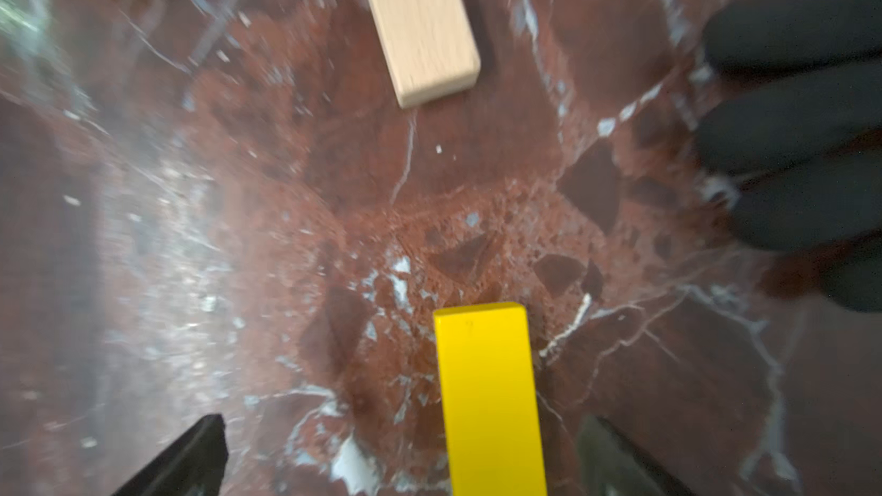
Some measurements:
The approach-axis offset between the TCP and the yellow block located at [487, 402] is 1.7 cm.
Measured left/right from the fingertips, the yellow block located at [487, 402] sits 2.7 cm right.
